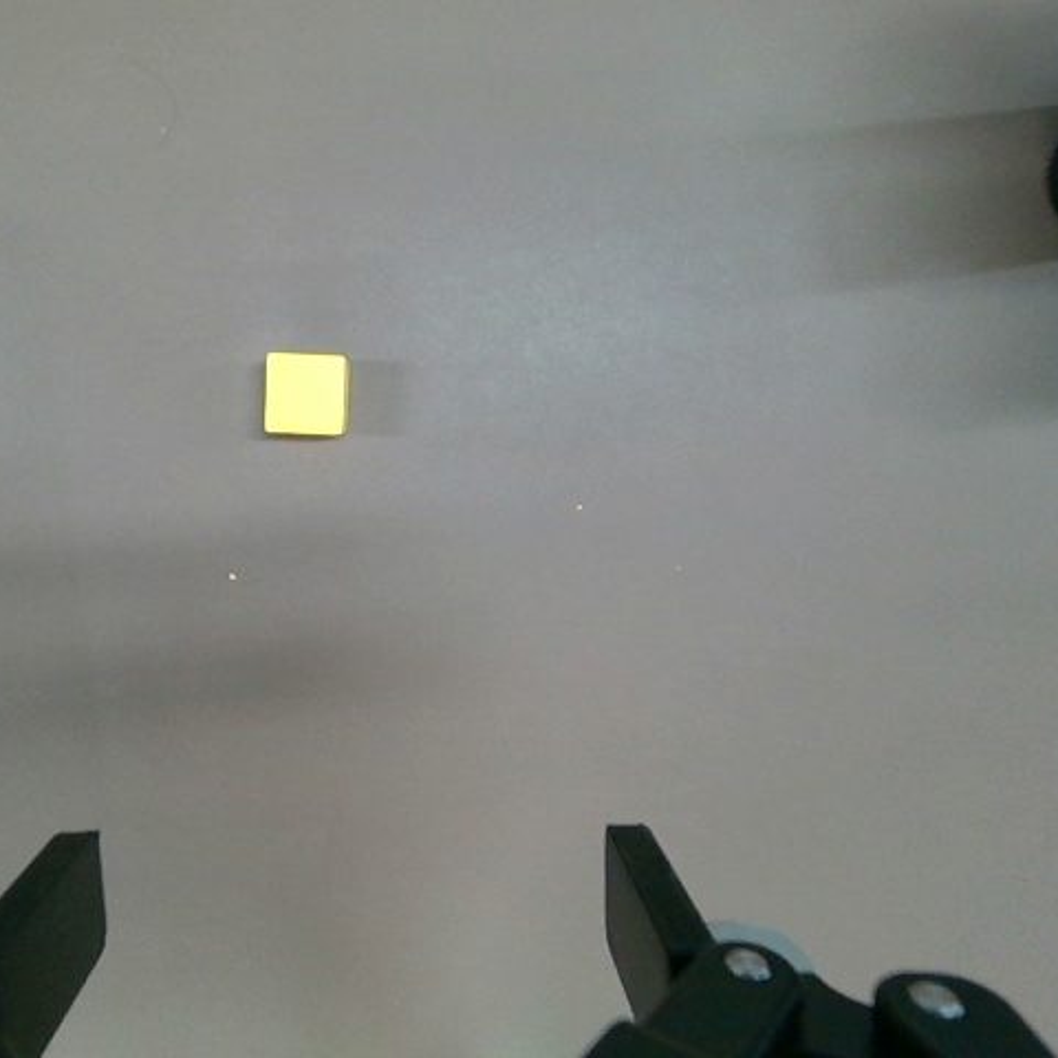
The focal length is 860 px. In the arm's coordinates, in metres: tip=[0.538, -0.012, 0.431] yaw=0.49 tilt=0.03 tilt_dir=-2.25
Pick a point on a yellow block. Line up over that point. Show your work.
Yellow block: pixel (305, 384)
Where the gripper would land: (406, 538)
Gap right in the image ≈ -0.061 m
Gap up in the image ≈ 0.104 m
Image right, in the arm's axes = (cos(yaw), sin(yaw)) = (cos(0.49), sin(0.49)) = (0.882, 0.471)
Image up, in the arm's axes = (-sin(yaw), cos(yaw)) = (-0.471, 0.882)
Move = gap right × image right + gap up × image up = -0.061 × (0.882, 0.471) + 0.104 × (-0.471, 0.882) = (-0.103, 0.063) m
New position = tip + move = (0.538, -0.012) + (-0.103, 0.063) = (0.435, 0.051) m
Length of the move = √((-0.103)² + 0.063²) = 0.121 m
Lined up before the move (within 0.02 m)? 0.121 ≥ 0.02, so no
